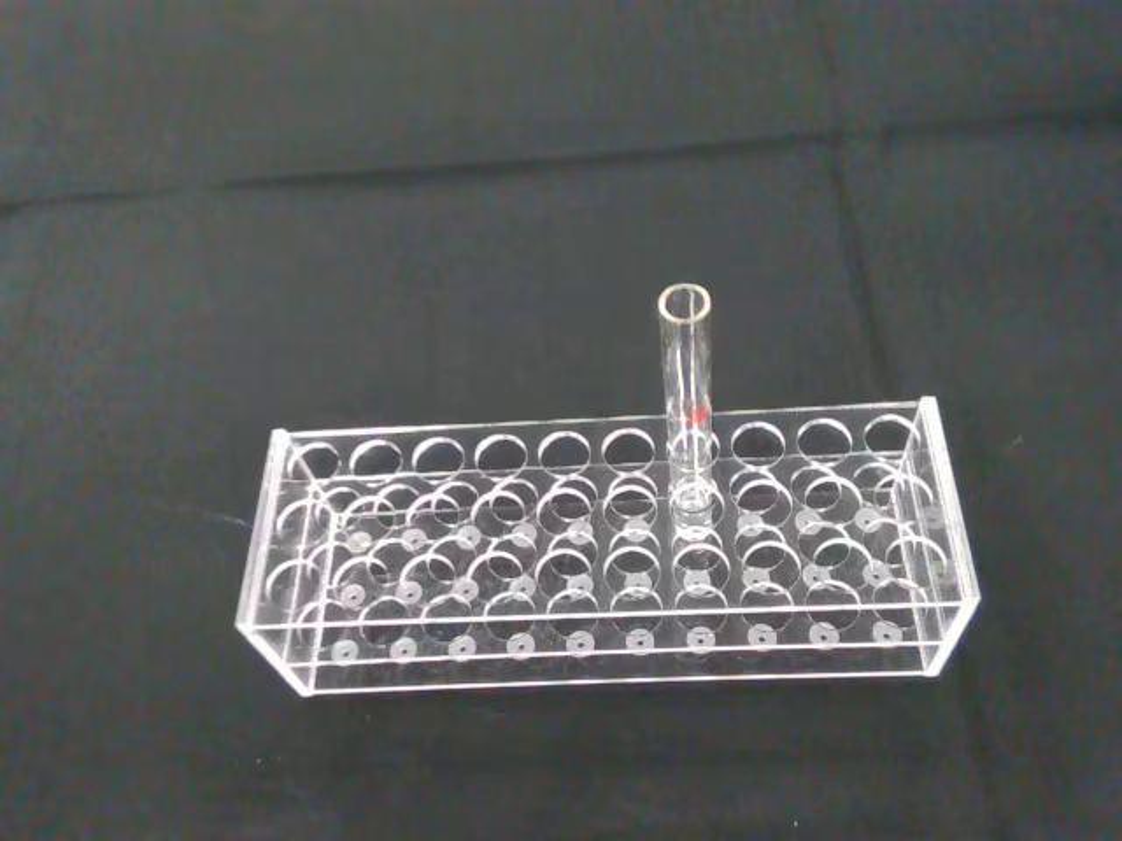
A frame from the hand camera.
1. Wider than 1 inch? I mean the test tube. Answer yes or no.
No
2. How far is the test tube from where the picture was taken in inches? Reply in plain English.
From where the picture was taken, the test tube is about 13.3 inches away.
